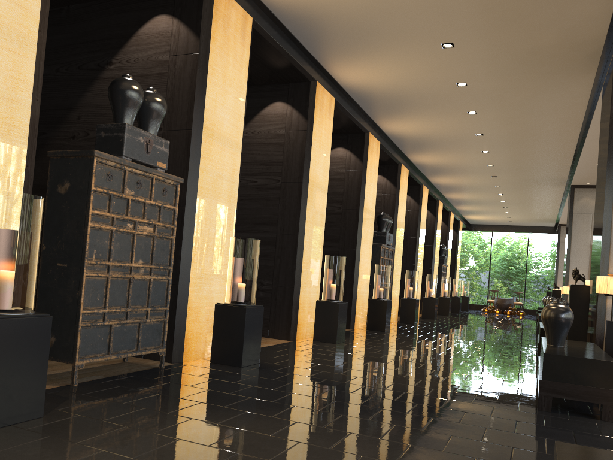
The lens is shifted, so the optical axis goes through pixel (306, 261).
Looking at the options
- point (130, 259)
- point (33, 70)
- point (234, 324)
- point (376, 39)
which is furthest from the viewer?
point (376, 39)

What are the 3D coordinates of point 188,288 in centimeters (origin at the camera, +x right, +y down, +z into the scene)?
(-127, 30, 573)

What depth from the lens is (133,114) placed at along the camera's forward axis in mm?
4758

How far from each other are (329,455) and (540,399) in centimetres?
256

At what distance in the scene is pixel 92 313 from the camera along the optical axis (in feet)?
14.6

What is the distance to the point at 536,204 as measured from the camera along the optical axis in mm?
19862

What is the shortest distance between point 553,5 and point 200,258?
500 cm

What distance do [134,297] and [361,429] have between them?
2.46 m

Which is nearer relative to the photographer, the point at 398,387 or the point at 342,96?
the point at 398,387

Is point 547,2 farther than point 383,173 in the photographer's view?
No

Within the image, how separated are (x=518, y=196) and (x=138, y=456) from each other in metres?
18.0

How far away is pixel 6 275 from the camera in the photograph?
316 cm

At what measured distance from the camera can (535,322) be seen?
63.7 ft

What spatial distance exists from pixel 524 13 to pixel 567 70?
199cm

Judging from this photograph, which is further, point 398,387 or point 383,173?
point 383,173

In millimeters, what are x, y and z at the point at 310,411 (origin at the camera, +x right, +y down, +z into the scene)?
(30, 1152, 4063)

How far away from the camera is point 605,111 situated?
726 centimetres

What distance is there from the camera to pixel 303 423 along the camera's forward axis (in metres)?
3.72

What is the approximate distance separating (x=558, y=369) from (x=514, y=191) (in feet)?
46.7

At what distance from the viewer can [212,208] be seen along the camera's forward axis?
6.04 meters

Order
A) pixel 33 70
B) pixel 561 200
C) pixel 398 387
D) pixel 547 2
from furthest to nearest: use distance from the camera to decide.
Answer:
pixel 561 200 > pixel 547 2 > pixel 398 387 > pixel 33 70

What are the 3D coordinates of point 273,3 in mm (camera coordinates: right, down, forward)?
(-408, -3215, 6620)

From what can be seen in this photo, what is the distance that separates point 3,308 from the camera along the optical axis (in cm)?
316
